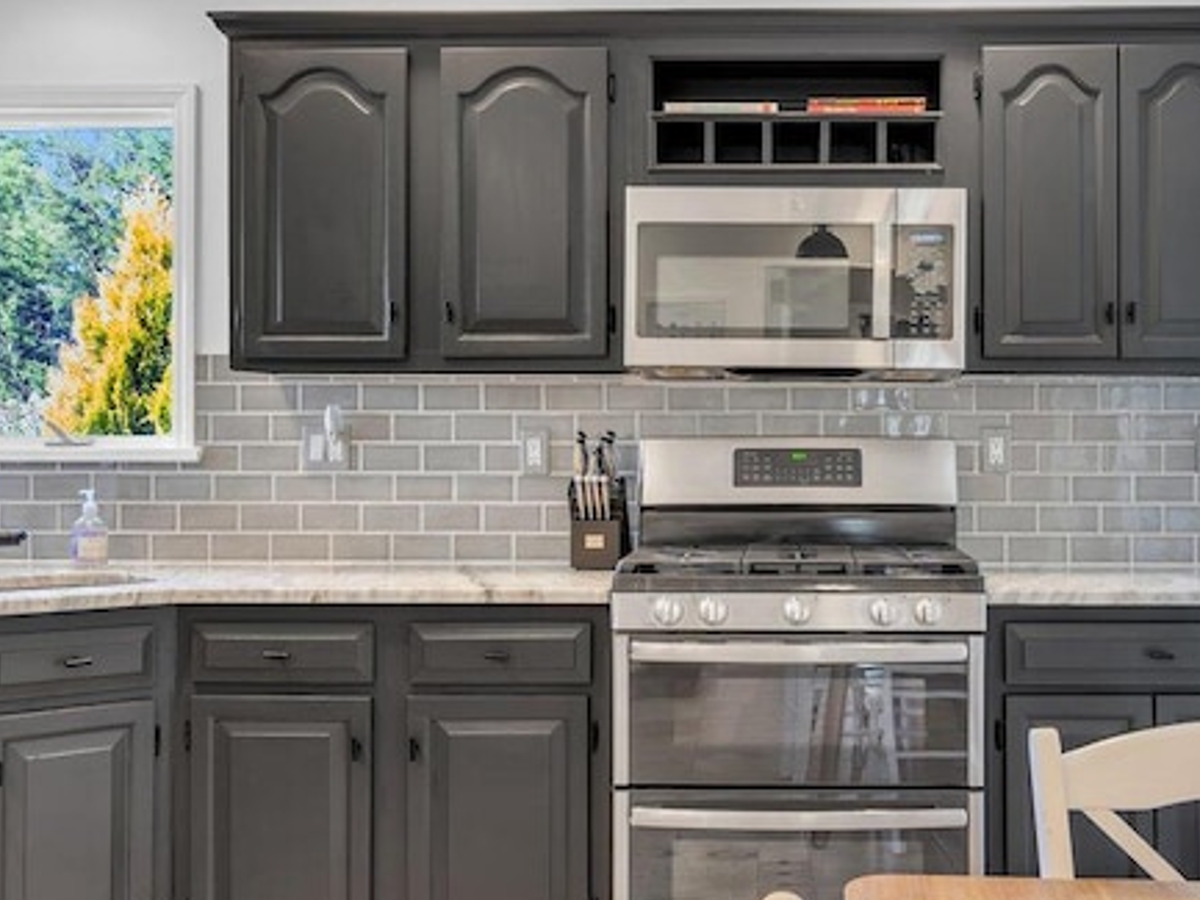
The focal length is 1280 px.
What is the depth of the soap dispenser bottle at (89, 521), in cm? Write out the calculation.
Opposite edges: (89, 487), (89, 564)
Actual size ≈ 19.4 cm
Apparent size = 564 − 487 = 77 px
Depth = focal length × actual size ÷ apparent size = 1280 × 19.4 ÷ 77 = 322.5 cm
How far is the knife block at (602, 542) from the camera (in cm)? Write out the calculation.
Opposite edges: (569, 544), (627, 544)
Actual size ≈ 14.5 cm
Apparent size = 627 − 569 = 58 px
Depth = focal length × actual size ÷ apparent size = 1280 × 14.5 ÷ 58 = 320.0 cm
